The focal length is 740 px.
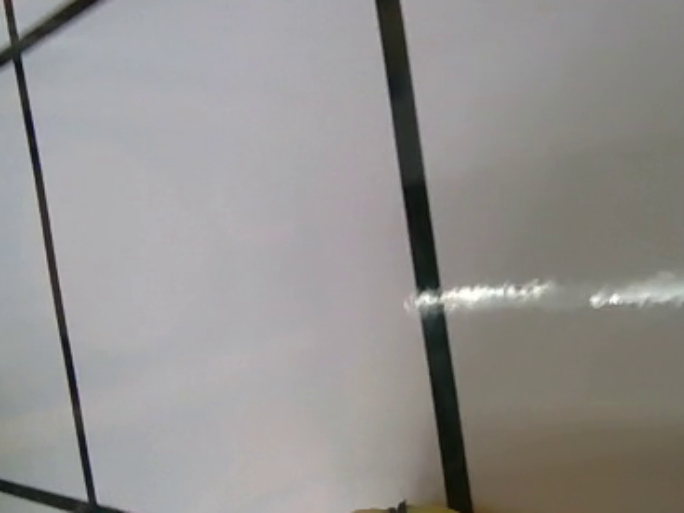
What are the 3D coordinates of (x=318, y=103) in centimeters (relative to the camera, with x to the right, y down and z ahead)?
(-0.3, -2.1, 10.0)

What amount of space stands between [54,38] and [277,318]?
7.9 centimetres

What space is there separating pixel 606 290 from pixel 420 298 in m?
0.024

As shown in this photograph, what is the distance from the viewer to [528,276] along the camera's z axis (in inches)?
3.17

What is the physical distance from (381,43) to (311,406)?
5.2 centimetres

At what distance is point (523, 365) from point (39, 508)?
0.144m

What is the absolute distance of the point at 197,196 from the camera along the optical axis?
12.1 cm

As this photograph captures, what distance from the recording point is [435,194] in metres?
0.088

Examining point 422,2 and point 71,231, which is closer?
point 422,2

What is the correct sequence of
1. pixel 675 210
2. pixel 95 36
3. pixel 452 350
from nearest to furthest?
1. pixel 675 210
2. pixel 452 350
3. pixel 95 36

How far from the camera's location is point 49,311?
0.163 metres

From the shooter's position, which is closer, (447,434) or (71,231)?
(447,434)

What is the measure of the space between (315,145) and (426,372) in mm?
34

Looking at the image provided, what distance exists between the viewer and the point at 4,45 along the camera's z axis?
163 millimetres

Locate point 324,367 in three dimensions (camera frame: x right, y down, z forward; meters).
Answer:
(-0.002, 0.016, 0.105)

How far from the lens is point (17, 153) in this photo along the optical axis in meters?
0.164

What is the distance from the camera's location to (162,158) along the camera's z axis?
127mm

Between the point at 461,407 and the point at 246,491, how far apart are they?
49 millimetres

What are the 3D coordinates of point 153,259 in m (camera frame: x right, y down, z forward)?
(-0.033, 0.001, 0.132)

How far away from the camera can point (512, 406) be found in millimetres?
84

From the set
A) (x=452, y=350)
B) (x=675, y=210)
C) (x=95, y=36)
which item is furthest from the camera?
(x=95, y=36)

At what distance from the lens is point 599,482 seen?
0.077m

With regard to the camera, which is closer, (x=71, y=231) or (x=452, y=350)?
(x=452, y=350)
